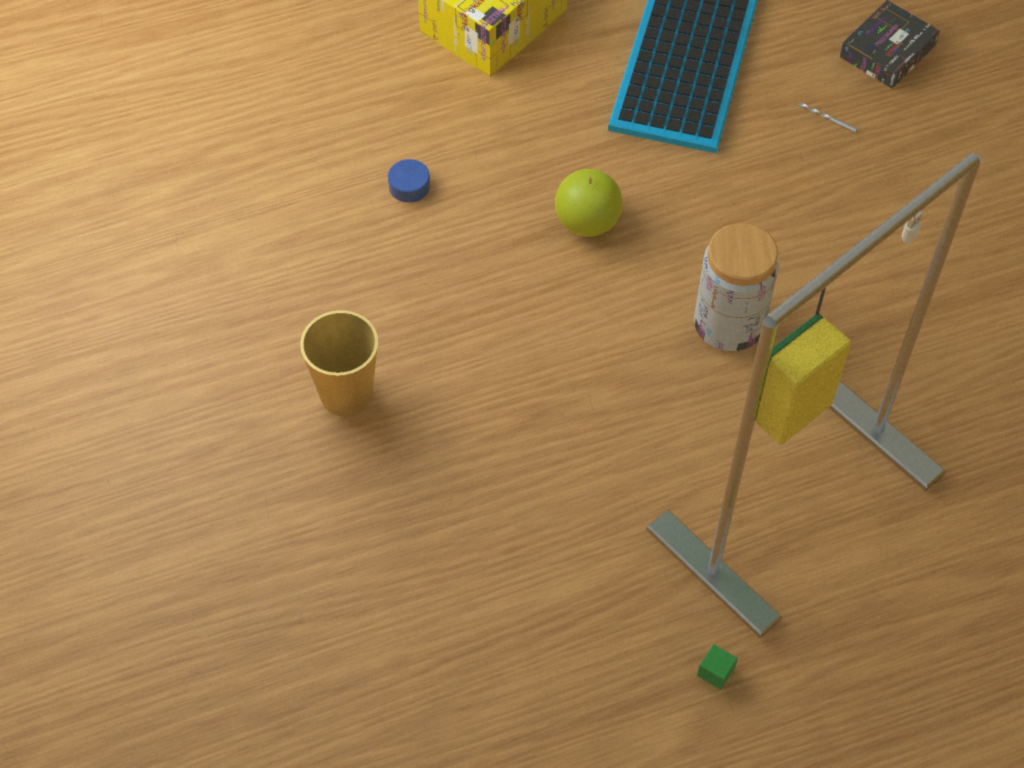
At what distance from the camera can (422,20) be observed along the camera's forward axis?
2.126 m

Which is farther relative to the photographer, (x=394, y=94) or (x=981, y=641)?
(x=394, y=94)

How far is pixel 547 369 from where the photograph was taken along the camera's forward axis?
189.2 centimetres

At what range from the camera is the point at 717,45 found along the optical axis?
2.116 metres

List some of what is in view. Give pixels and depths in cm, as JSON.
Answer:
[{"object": "jar", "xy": [736, 286], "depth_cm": 180.4}, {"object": "cube", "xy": [717, 666], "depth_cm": 168.3}]

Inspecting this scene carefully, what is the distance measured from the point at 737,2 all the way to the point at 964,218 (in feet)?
1.299

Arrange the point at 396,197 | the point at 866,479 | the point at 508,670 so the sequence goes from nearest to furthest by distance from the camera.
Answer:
the point at 508,670
the point at 866,479
the point at 396,197

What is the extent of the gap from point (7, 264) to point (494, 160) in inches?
22.08

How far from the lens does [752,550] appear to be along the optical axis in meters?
1.779

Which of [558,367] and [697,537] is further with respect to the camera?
[558,367]

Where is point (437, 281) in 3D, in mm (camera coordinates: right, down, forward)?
(-82, -113, 1952)

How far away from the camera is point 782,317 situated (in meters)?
1.378

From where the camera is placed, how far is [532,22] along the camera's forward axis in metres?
2.114

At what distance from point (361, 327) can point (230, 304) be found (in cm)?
19.6

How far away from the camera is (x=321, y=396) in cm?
183.7

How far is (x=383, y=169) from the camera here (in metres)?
2.035

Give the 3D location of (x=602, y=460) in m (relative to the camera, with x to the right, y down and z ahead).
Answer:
(0.094, 0.079, 1.833)

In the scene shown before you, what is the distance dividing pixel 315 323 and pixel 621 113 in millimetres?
487
